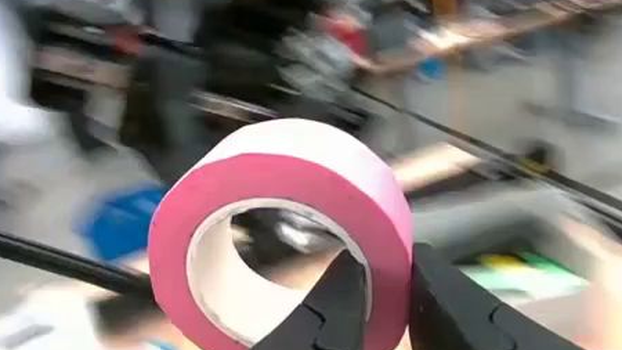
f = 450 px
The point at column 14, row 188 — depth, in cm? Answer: The range from the camera to the point at column 14, row 188 is 424.9 centimeters.
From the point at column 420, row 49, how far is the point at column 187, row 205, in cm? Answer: As the crow flies, the point at column 420, row 49 to the point at column 187, row 205 is 228.5 centimeters.
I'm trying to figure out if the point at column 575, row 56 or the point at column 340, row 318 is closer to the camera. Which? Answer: Measured from the camera, the closer of the point at column 575, row 56 and the point at column 340, row 318 is the point at column 340, row 318.
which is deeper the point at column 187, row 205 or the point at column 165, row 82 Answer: From the camera's viewpoint, the farther of the point at column 187, row 205 and the point at column 165, row 82 is the point at column 165, row 82.
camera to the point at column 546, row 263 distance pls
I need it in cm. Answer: From the viewpoint of this photo, the point at column 546, row 263 is 43.5 centimeters away.
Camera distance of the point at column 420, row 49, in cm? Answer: From where the picture was taken, the point at column 420, row 49 is about 221.4 centimeters away.
